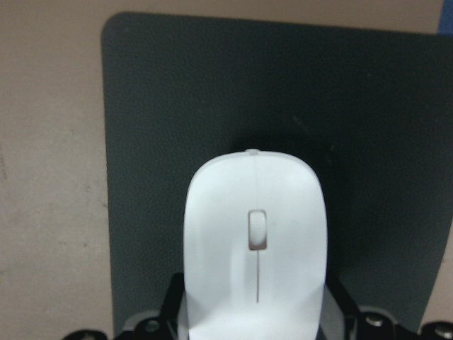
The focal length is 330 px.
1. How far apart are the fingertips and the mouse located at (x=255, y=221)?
about 0.049 meters
